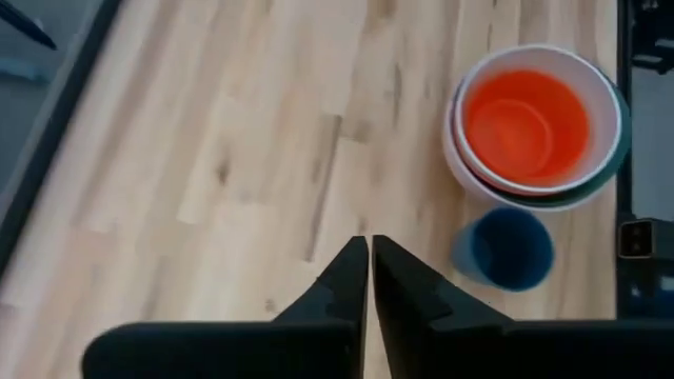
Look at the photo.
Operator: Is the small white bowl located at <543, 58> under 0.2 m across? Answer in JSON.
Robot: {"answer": true}
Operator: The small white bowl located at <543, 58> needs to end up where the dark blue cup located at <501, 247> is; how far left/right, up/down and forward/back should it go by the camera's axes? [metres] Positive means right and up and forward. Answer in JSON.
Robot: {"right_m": -0.024, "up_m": -0.198, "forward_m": 0.040}
